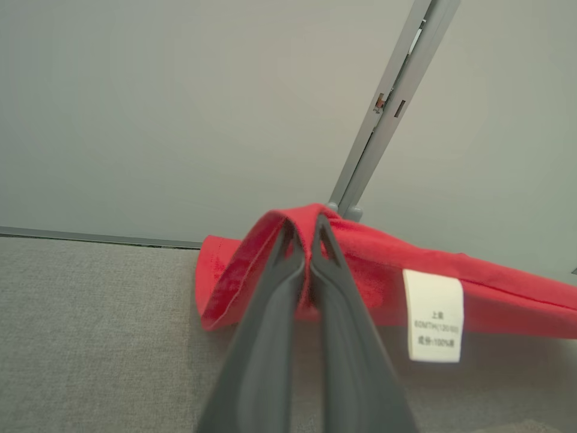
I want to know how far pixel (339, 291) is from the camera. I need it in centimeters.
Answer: Around 7.4 cm.
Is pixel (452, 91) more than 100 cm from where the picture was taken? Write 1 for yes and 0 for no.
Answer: 0
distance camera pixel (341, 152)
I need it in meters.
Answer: Around 0.614 m.
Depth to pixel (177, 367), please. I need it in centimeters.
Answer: Around 19.6 cm.
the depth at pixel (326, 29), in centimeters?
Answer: Around 46.4 cm.
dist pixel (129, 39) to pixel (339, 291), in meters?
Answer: Around 0.532 m.
